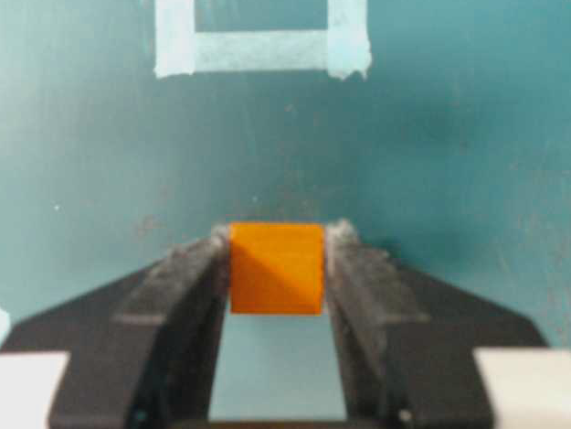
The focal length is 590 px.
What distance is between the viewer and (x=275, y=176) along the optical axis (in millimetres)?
185

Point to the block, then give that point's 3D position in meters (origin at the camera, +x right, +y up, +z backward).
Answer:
(276, 268), at (-0.002, -0.014, -0.153)

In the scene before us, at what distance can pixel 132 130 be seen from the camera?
18.5 cm

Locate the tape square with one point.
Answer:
(262, 51)

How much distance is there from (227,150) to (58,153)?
0.05m

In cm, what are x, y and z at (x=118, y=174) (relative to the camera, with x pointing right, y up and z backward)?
(-5.2, 1.3, -18.5)

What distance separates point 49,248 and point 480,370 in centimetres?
14.5

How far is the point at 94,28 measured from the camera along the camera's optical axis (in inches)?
7.28

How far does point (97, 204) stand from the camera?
18.5 cm

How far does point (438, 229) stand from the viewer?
185mm

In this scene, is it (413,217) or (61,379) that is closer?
(61,379)

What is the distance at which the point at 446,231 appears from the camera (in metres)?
0.18

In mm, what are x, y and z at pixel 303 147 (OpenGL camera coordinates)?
(6, 21, -185)

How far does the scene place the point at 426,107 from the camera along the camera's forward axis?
185mm

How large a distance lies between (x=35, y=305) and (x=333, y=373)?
9.6 cm

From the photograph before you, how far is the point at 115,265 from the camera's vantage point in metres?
0.18

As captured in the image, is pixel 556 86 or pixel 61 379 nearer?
pixel 61 379

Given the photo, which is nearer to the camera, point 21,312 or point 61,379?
point 61,379

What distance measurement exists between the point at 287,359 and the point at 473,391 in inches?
4.48
